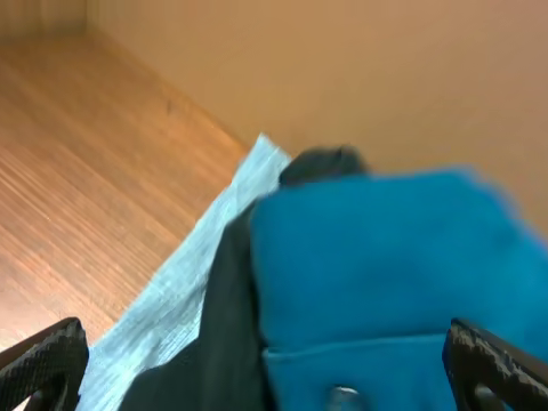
Relative to my fingers, the dark garment at (223,331) is on my left.
The distance from the camera to the dark garment at (223,331) comes out to 16 cm.
